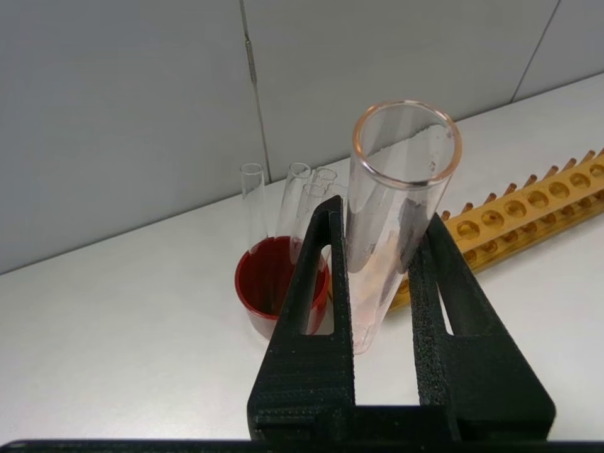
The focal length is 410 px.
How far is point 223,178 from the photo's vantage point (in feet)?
1.622

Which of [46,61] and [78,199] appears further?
[78,199]

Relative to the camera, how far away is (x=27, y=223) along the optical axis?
43.8 centimetres

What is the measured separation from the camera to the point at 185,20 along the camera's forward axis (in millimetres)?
335

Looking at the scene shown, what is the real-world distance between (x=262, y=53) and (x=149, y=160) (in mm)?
159

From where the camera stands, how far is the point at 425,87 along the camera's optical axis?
19.66 inches

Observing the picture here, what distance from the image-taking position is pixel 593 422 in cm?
35.4

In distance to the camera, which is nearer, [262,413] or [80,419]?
[262,413]

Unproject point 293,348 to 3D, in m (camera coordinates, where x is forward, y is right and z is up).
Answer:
(0.080, -0.001, -0.024)

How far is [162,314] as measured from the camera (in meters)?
0.442

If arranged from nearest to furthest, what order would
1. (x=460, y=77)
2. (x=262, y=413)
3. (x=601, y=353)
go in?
(x=262, y=413) < (x=601, y=353) < (x=460, y=77)

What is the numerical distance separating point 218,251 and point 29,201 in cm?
18.8

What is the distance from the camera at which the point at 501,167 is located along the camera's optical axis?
1.734 feet

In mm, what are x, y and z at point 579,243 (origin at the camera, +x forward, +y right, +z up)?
(460, 335, -21)

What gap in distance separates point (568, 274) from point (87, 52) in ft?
1.709

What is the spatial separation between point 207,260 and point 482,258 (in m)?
0.313

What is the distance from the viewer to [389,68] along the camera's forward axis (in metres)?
0.454
